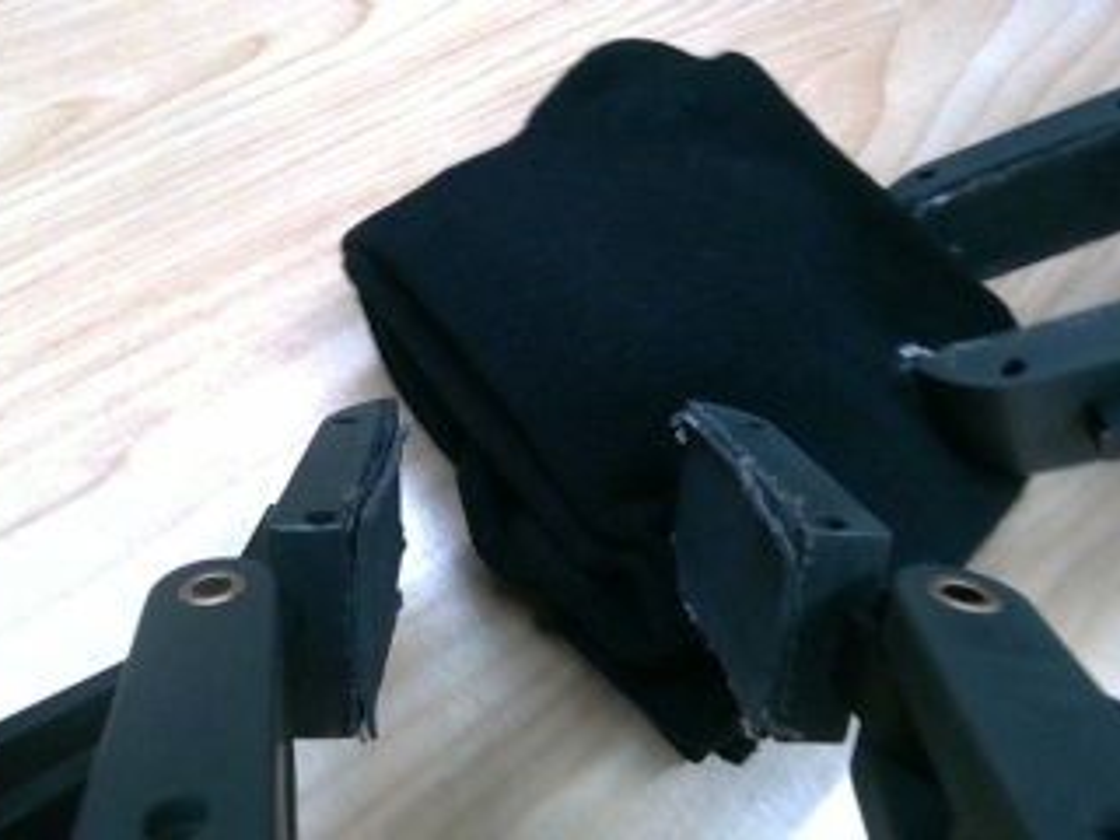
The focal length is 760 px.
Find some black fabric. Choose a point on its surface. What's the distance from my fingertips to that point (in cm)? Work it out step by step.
Where the fingertips would meet: pixel (531, 471), depth ≈ 11.4 cm
Black fabric: pixel (659, 260), depth ≈ 10.5 cm
Ahead = object depth − fingertip depth = 10.5 − 11.4 = -0.9 cm
Right of the fingertips ≈ 1.7 cm
Down from the fingertips ≈ -3.0 cm
Distance = √(ahead² + right² + down²) = √((-0.9)² + 1.7² + (-3.0)²) = 3.6 cm
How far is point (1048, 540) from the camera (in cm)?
13.3
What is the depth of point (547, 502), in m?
0.097
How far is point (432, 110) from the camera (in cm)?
18.7
